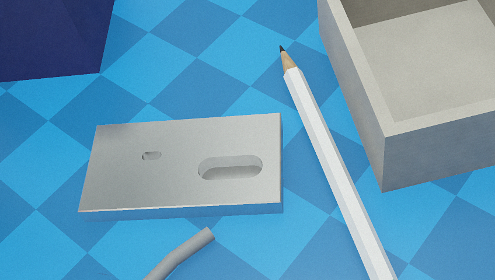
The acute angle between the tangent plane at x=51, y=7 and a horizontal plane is 90 deg.
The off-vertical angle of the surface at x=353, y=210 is 89 deg.
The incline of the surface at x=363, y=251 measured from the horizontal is 59 deg.
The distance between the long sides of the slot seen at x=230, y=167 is 0.4 inches.
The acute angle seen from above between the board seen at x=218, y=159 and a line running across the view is 2 deg.
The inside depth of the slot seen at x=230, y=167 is 0.3 inches.
